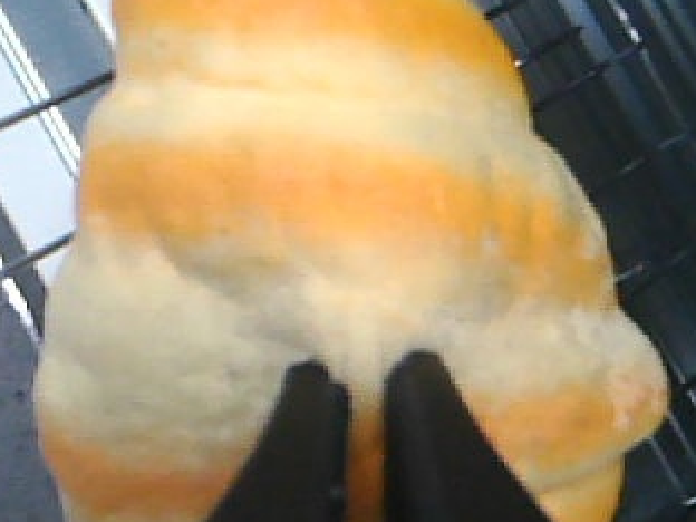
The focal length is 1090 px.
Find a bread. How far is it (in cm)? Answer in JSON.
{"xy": [324, 181], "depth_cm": 11.2}
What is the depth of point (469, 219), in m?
0.117
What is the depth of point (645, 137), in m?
0.327
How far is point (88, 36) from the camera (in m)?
0.239
